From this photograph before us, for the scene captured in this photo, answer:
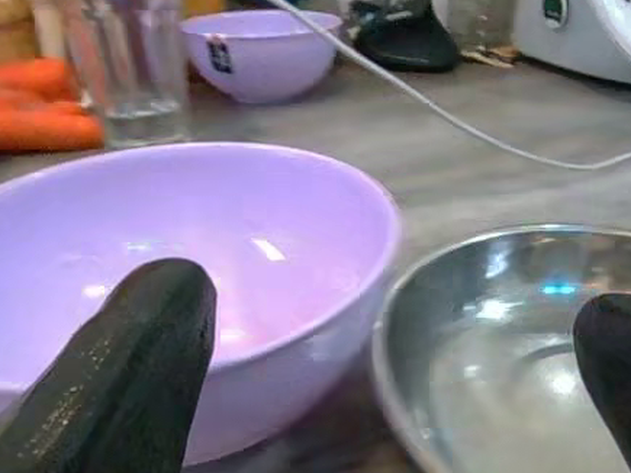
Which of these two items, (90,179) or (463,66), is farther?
(463,66)

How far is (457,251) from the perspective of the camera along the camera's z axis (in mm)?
219

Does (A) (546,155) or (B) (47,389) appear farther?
(A) (546,155)

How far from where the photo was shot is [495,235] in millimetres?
225

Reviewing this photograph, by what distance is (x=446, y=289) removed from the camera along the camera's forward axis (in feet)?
0.681

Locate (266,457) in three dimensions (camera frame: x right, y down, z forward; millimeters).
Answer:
(-15, 67, 177)

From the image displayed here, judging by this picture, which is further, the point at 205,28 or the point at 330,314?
the point at 205,28

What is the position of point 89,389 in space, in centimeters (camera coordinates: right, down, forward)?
(-2.4, 1.7, 6.5)

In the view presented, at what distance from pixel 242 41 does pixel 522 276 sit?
0.321 metres

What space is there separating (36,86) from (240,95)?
15.9 cm

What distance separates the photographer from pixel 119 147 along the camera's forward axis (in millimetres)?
415

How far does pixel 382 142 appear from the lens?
42.1 centimetres

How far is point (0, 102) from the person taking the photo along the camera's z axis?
44.1cm

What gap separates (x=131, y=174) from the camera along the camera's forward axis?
0.228 metres

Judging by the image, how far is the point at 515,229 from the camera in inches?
8.99

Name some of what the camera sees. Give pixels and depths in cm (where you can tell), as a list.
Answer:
- steel bowl [578, 382]
- lilac bowl [266, 237]: 22.4 cm

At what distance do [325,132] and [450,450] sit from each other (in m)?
0.319

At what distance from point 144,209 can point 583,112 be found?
388 millimetres
